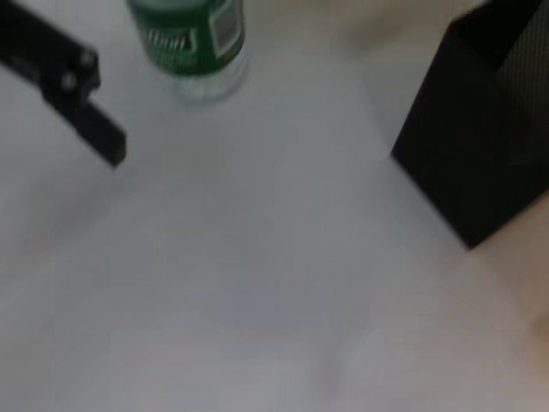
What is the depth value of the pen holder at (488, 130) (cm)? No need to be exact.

21

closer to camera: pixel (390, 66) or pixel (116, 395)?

pixel (116, 395)

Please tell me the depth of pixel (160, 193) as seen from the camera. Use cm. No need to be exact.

30

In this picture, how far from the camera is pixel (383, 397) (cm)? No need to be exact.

26

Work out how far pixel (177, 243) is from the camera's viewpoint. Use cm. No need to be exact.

29

